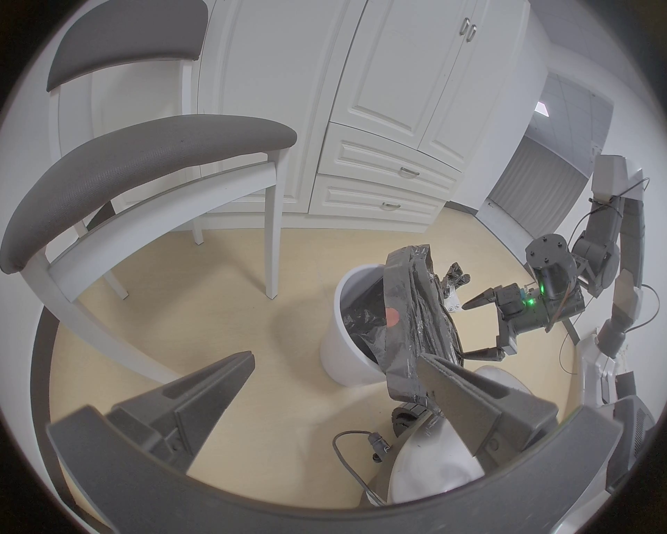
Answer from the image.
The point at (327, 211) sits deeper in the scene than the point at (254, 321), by 30.0 centimeters.
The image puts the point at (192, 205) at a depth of 16.3 centimeters.
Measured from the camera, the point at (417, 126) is 55.0 centimeters away.
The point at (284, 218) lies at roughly 72.8 centimeters from the camera.
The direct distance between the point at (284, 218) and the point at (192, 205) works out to 58.3 centimeters.
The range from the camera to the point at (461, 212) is 186.5 centimeters.
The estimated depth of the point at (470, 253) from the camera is 114.8 centimeters.
